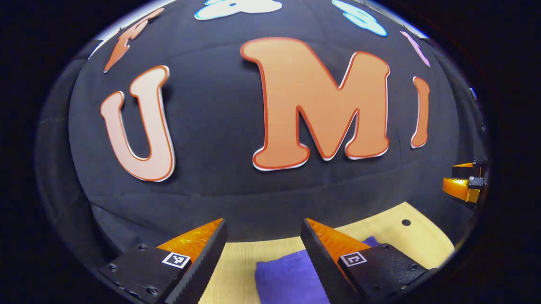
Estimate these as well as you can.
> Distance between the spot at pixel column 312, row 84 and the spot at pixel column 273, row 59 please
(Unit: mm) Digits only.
92
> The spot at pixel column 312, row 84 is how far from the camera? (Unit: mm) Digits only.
262
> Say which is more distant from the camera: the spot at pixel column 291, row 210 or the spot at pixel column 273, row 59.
spot at pixel column 291, row 210
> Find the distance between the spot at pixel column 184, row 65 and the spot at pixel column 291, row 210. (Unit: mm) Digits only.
490
